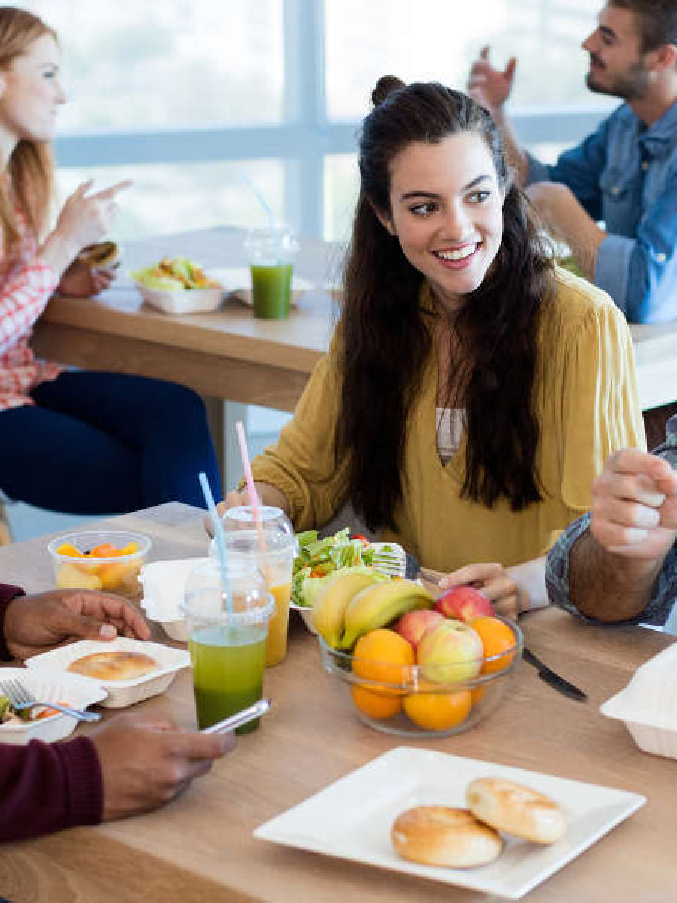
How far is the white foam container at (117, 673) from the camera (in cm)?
167.2
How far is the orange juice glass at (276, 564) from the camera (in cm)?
171.3
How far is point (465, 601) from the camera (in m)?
1.612
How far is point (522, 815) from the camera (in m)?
1.316
